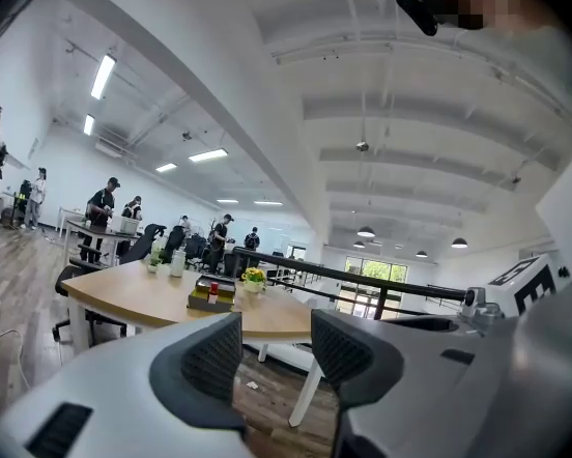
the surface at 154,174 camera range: 4.18 m
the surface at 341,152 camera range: 3.57 m
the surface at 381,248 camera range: 5.96 m
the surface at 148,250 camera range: 0.97 m
